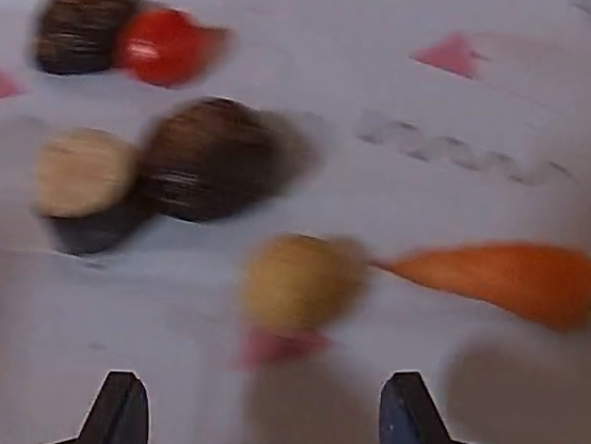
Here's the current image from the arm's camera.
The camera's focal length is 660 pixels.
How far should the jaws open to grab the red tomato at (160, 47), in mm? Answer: I'd put it at 32 millimeters.
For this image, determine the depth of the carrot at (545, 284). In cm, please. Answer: That's 14.5 centimeters.
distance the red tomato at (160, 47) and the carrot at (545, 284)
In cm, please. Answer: Roughly 15.1 centimeters.
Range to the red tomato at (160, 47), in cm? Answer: Close to 22.6 centimeters.
